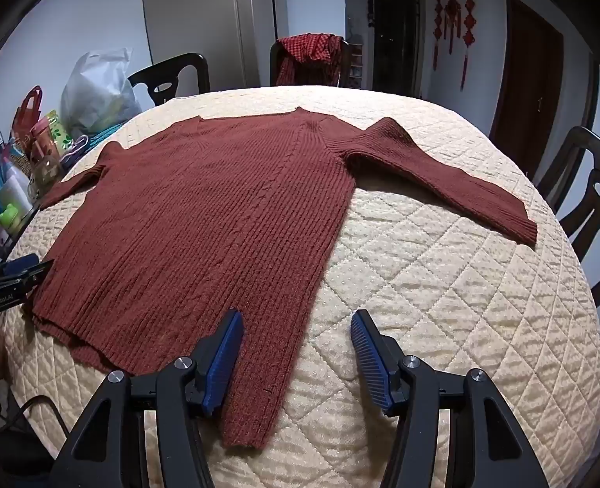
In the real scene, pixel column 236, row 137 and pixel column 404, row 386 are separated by 30.6 cm, point to point.
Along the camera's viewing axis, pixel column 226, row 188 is 19.5 cm out.
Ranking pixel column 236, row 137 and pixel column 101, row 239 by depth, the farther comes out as pixel column 236, row 137.
